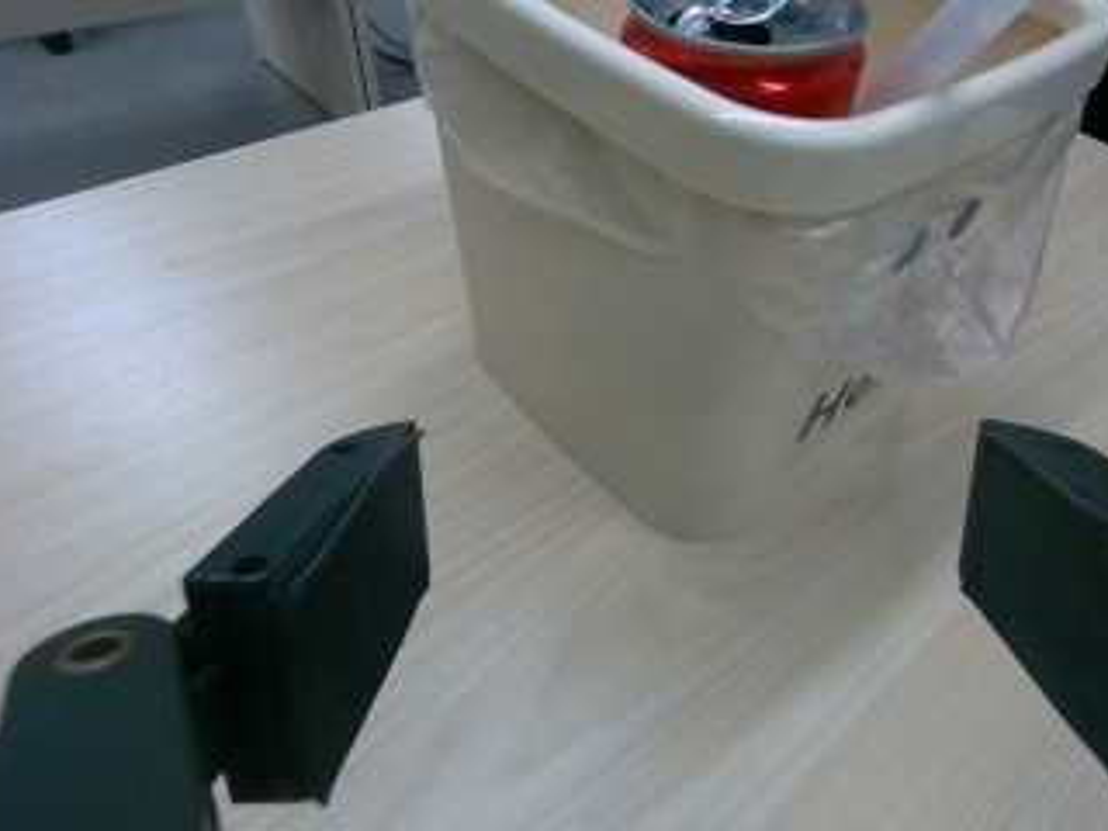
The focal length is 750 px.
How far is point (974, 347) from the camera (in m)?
0.201
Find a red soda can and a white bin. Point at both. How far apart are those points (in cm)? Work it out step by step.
Red soda can: at (770, 53), depth ≈ 15.2 cm
White bin: at (652, 199), depth ≈ 16.4 cm
Difference across the image ≈ 3.5 cm
Depth difference = 16.4 - 15.2 = 1.2 cm
Total distance = √(difference across the image² + depth difference²) = √(3.5² + 1.2²) = 3.7 cm
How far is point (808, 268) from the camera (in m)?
0.160
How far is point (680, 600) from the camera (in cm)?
23.7
